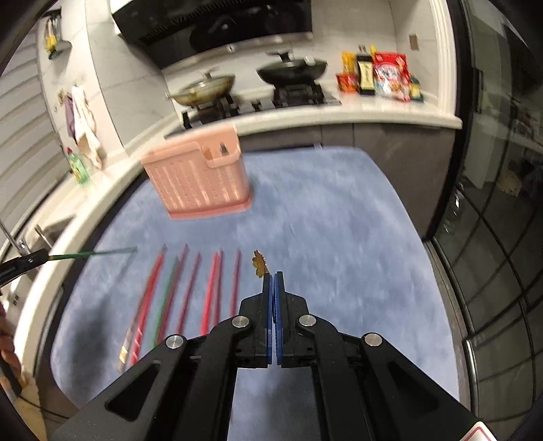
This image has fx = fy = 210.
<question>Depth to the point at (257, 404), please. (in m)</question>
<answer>0.161 m</answer>
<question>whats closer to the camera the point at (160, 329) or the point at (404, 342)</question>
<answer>The point at (404, 342)</answer>
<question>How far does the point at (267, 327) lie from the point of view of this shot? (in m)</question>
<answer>0.080 m</answer>
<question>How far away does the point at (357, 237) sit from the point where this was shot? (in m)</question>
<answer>0.300 m</answer>
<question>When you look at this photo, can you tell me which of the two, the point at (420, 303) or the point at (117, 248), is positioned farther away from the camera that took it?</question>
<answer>The point at (117, 248)</answer>
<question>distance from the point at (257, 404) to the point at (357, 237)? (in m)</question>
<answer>0.262 m</answer>
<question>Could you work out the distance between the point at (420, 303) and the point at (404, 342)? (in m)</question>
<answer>0.058 m</answer>
